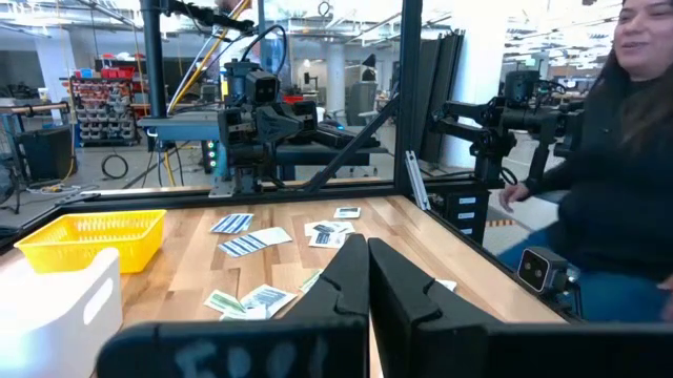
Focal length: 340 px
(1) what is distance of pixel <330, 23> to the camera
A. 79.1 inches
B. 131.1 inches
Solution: B
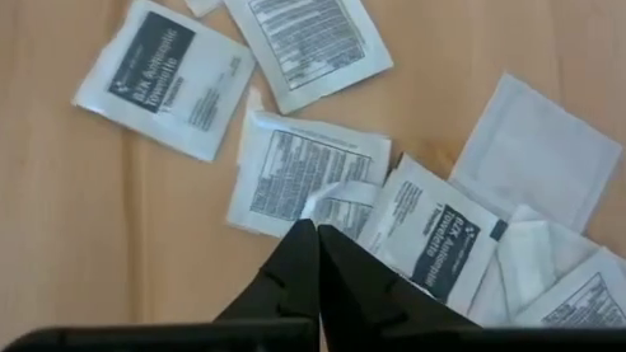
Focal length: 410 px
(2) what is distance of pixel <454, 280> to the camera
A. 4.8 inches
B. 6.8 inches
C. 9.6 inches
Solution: B
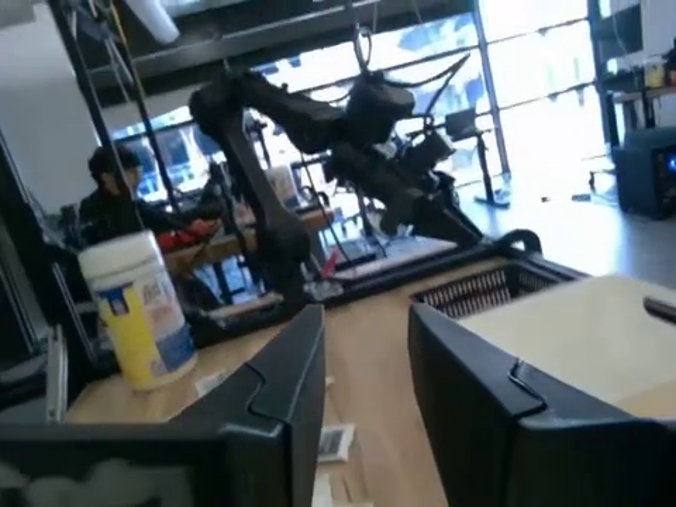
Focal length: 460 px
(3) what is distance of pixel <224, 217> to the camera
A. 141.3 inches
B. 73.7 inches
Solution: B
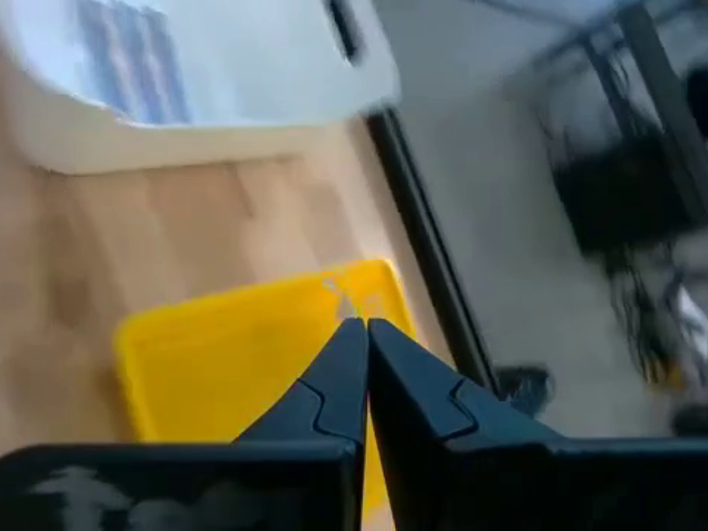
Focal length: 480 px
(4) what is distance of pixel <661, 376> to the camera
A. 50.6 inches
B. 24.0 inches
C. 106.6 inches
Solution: C
